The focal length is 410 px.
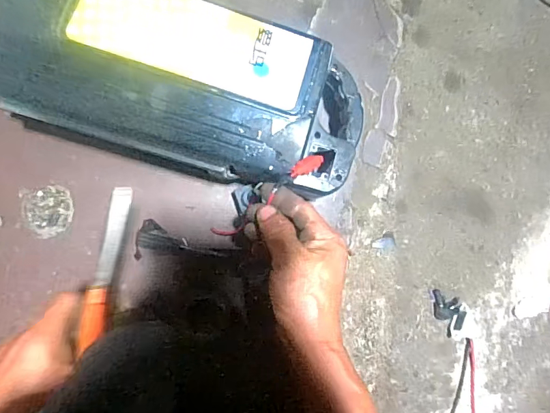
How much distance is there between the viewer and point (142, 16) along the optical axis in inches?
15.15

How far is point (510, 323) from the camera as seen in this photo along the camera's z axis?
57.6cm

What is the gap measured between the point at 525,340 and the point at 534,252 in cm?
13.1

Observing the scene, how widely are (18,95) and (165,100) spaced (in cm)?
12.5

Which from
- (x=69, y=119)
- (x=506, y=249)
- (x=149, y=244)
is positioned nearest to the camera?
(x=69, y=119)

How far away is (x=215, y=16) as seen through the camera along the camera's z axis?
396 mm

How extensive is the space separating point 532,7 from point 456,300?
467mm

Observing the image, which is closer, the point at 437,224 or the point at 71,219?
the point at 71,219

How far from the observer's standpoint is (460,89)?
1.775 feet

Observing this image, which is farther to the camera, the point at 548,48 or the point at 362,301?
the point at 548,48

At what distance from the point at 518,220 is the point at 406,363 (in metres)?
0.274

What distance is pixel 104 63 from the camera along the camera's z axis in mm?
375

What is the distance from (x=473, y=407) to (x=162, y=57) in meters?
0.577

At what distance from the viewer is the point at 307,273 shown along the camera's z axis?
316mm

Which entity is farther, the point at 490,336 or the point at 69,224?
the point at 490,336

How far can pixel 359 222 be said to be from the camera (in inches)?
20.34

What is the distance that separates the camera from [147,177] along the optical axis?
18.61 inches

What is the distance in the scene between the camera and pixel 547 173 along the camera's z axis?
0.598 m

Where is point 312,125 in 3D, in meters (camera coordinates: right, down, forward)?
(0.037, -0.080, 0.400)

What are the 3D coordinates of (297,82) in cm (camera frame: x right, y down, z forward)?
(2.2, -12.3, 39.8)

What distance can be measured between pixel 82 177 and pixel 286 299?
0.976 feet

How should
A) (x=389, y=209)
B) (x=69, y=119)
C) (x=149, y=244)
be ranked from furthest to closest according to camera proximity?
1. (x=389, y=209)
2. (x=149, y=244)
3. (x=69, y=119)

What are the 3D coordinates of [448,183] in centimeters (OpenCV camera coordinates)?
(23.8, -3.1, 54.0)
